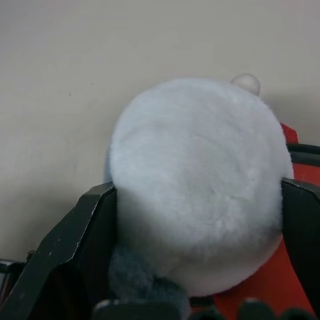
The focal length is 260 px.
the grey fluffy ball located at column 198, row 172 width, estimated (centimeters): 5.5
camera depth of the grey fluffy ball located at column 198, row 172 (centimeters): 8.1
